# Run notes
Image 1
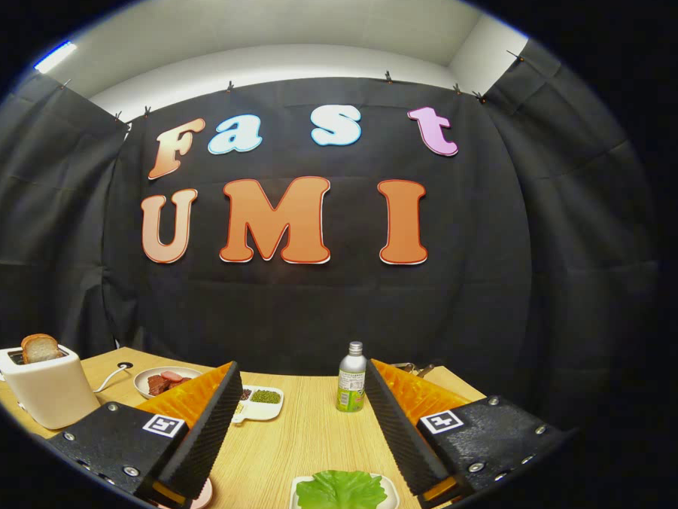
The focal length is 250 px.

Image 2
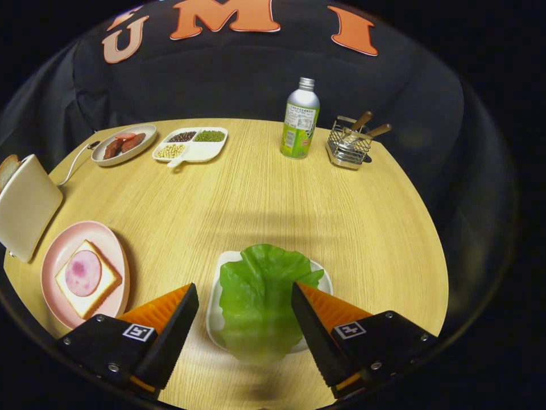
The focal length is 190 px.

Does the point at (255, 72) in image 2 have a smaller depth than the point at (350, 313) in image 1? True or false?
True.
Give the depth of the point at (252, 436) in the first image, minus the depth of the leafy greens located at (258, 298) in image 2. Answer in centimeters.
18.2 centimetres.
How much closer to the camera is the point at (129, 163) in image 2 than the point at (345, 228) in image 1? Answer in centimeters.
44.7 centimetres.
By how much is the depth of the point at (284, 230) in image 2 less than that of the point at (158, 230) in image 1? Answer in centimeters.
56.3 centimetres.
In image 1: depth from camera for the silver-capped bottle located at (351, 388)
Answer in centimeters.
43.4 centimetres.
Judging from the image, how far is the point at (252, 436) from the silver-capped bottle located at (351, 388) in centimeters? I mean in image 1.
22.8 centimetres.
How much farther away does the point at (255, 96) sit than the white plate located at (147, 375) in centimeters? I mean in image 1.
43.2 centimetres.
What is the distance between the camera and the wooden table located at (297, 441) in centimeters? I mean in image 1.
31.6 centimetres.
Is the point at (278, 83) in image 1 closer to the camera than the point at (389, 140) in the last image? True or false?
False.
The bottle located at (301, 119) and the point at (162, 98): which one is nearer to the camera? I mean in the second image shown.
The bottle located at (301, 119).
